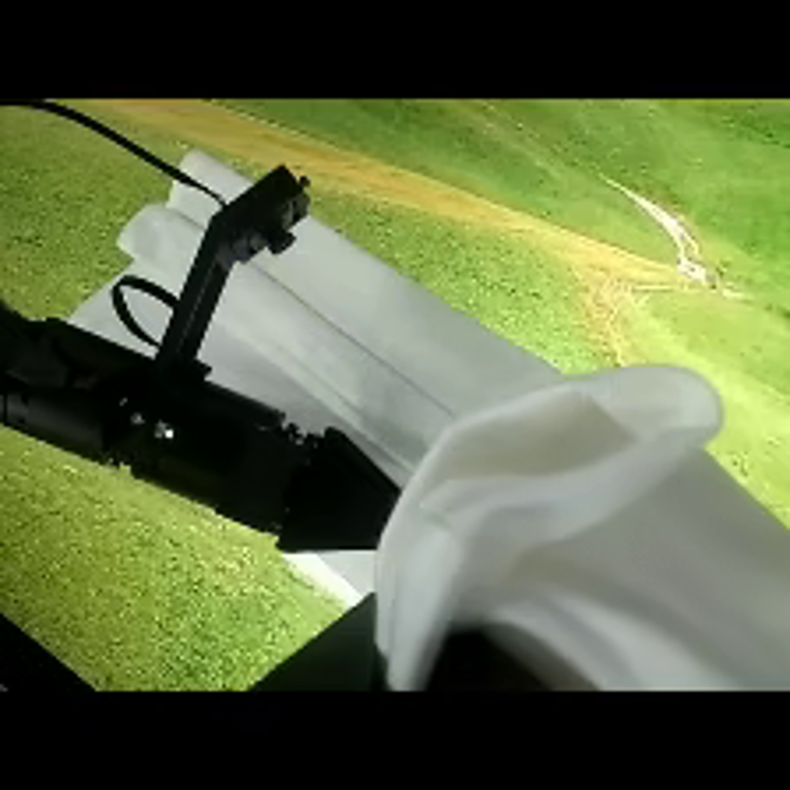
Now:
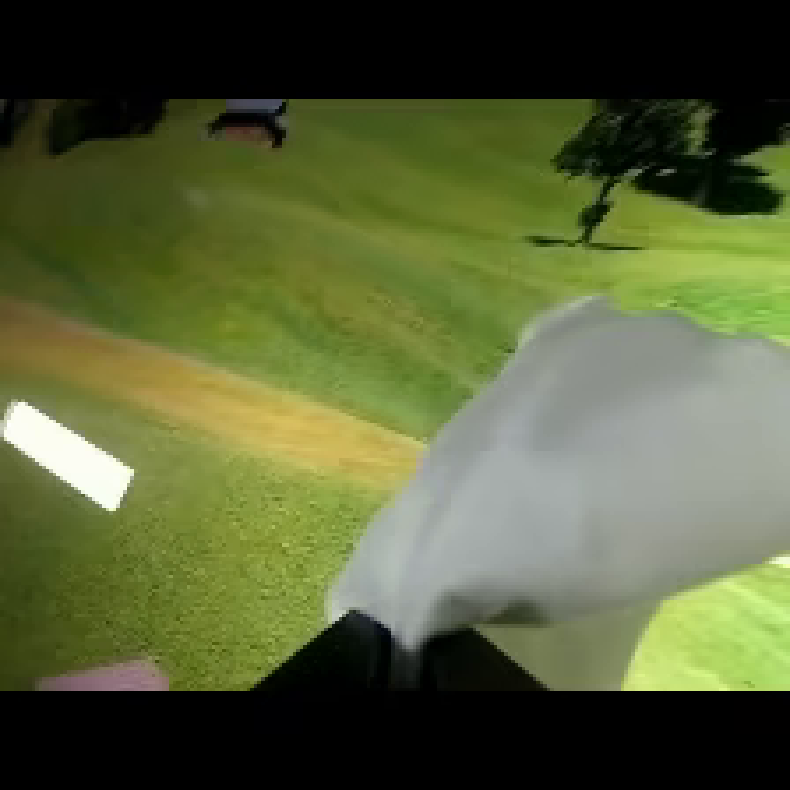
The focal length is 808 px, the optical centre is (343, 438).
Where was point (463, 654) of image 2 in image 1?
on the gripper
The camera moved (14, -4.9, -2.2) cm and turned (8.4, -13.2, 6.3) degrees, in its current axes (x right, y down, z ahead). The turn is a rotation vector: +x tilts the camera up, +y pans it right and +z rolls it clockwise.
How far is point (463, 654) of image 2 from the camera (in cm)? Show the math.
Match in image 1: it moves with the camera, so can't triangulate
Depth by eye ≈ 13.3 cm
